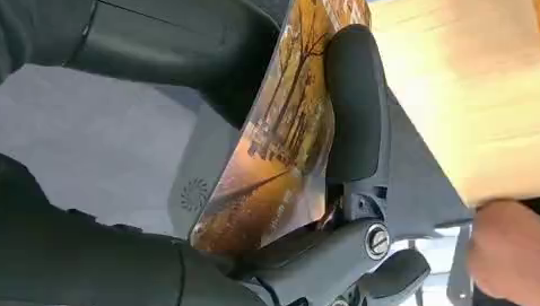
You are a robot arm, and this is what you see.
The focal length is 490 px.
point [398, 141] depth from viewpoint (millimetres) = 2234
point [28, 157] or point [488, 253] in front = point [488, 253]
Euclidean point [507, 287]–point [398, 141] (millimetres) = 1682
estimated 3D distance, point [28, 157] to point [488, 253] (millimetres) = 2140
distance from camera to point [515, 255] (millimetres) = 578
